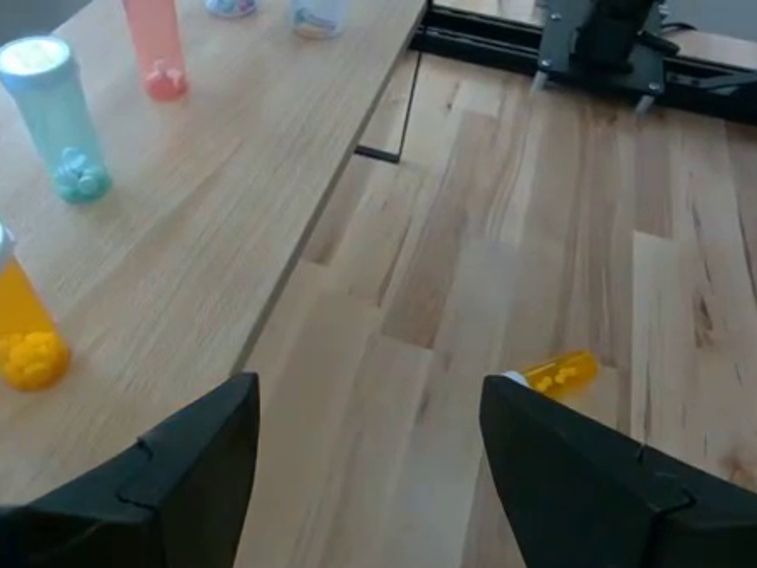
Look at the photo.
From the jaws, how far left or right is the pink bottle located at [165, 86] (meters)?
Looks like 0.098 meters to the left.
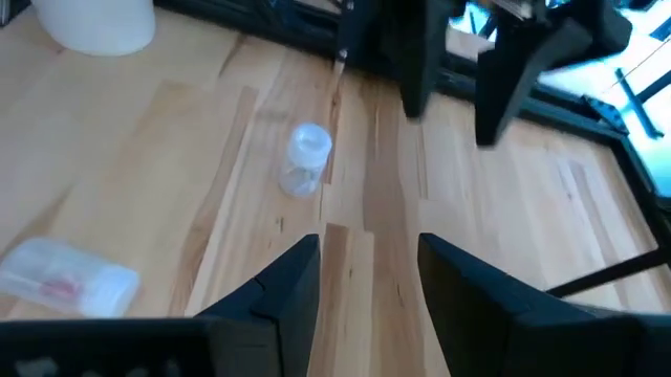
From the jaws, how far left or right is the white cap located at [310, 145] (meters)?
Looks like 0.035 meters to the left.
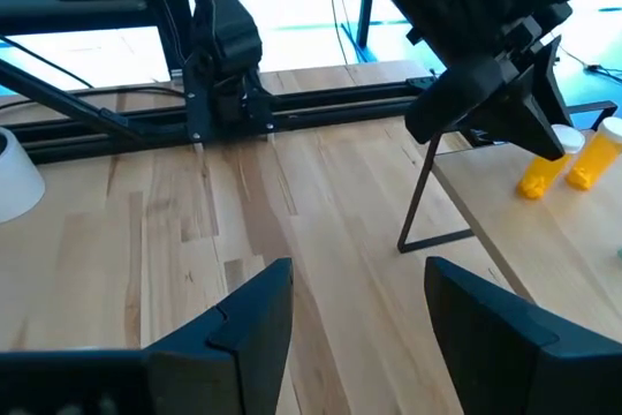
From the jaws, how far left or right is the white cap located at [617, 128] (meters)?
Looks like 0.217 meters to the right.
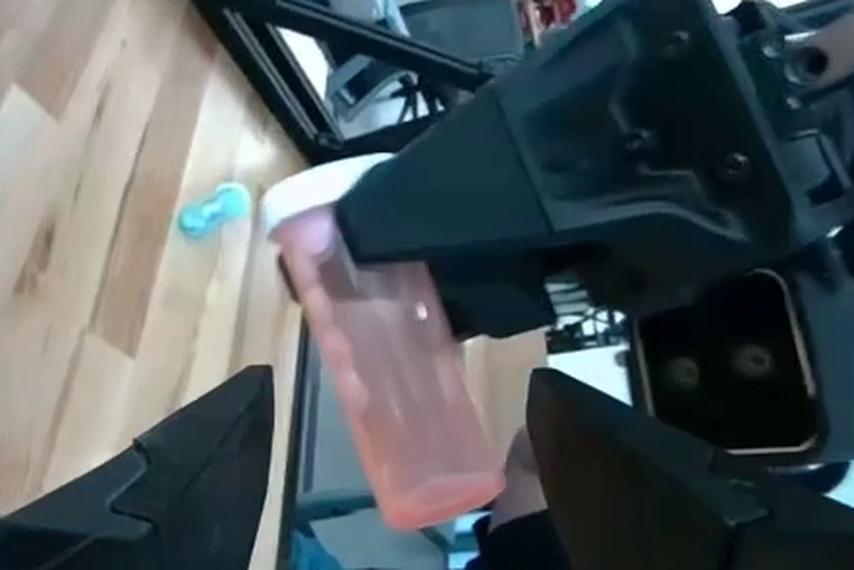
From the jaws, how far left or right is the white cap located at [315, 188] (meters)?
Looks like 0.017 meters to the left.
